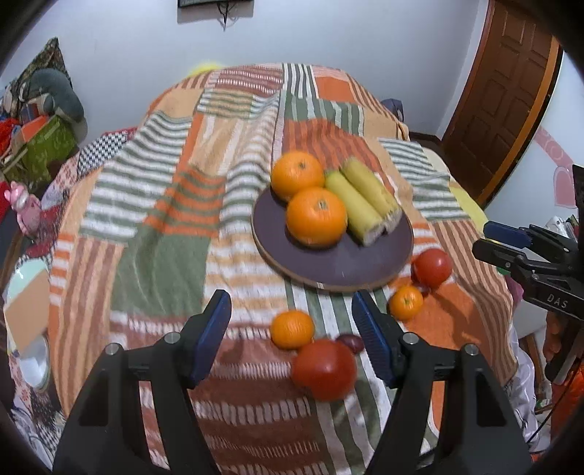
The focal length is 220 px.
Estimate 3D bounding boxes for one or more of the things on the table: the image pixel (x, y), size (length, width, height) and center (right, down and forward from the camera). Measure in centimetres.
red tomato: [432, 267], [4.1, 3.6, 3.7], [15.4, 3.7, 21.5] cm

